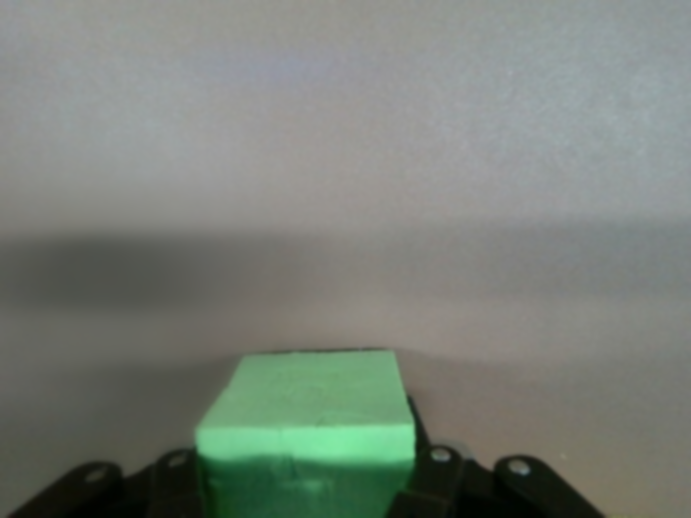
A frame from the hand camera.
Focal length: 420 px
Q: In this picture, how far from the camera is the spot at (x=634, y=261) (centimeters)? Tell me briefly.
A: Maybe 16cm.
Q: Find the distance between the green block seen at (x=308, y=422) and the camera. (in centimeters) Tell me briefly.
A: Looks like 11cm.
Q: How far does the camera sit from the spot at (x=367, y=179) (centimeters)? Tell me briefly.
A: 16cm or so.
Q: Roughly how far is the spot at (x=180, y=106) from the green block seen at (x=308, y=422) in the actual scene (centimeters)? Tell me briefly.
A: approx 12cm
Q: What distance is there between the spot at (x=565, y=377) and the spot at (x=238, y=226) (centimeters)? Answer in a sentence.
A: It's about 15cm.
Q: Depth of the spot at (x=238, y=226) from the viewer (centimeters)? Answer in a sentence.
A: The spot at (x=238, y=226) sits about 16cm away.
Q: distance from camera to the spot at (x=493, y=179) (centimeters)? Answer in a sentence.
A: Its depth is about 16cm.
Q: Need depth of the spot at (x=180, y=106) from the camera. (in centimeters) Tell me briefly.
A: Looks like 16cm.
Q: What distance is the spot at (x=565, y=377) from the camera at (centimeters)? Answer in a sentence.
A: It's about 17cm away.
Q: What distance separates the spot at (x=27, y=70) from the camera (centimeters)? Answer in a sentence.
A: I'd estimate 16cm.
